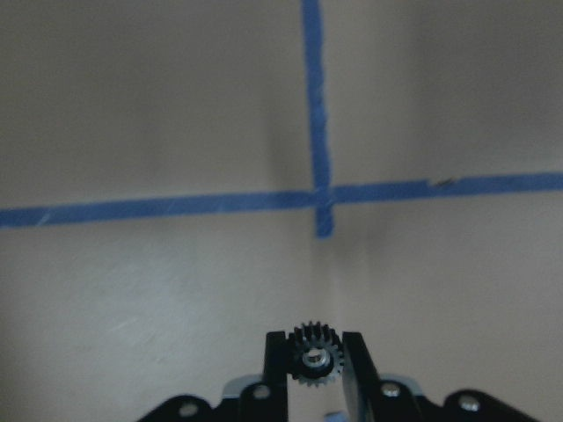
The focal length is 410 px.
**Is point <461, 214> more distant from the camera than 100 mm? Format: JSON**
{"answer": true}

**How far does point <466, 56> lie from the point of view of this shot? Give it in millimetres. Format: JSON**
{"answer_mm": 201}

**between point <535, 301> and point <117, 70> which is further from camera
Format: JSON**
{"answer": "point <535, 301>"}

